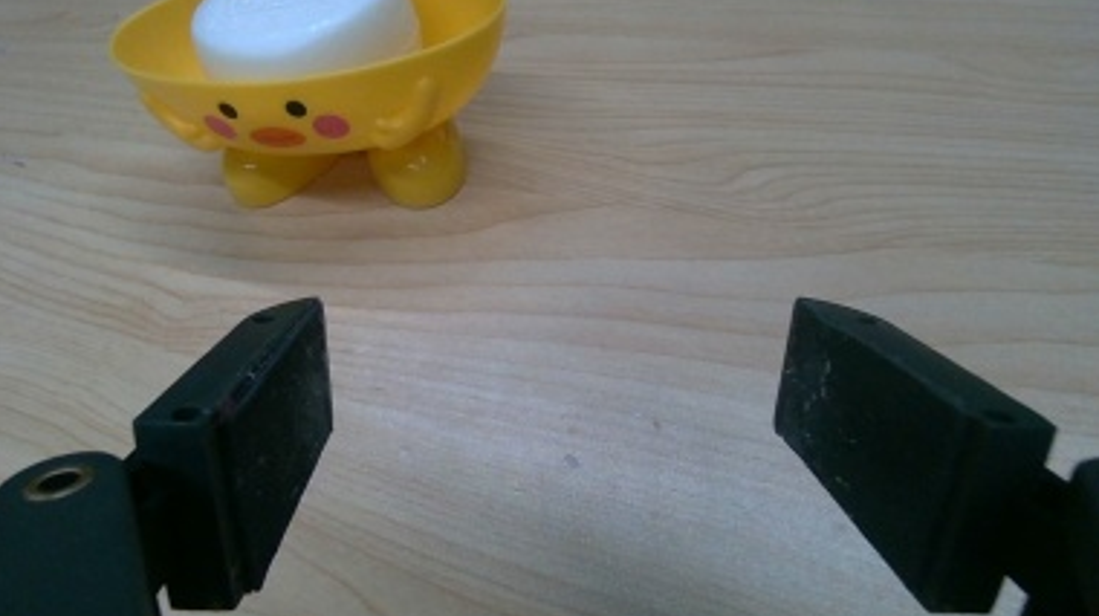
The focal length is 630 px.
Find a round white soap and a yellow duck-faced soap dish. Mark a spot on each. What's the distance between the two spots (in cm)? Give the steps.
Round white soap: pixel (293, 21), depth: about 17.2 cm
Yellow duck-faced soap dish: pixel (293, 102), depth: about 16.8 cm
Gap across the image: about 2.4 cm
Depth gap = 17.2 - 16.8 = 0.4 cm
Total distance = sqrt(gap across the image^2 + depth gap^2) = sqrt(2.4^2 + 0.4^2) = 2.4 cm
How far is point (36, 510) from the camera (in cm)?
5.7
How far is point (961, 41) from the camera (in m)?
0.227
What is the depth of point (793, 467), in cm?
14.3
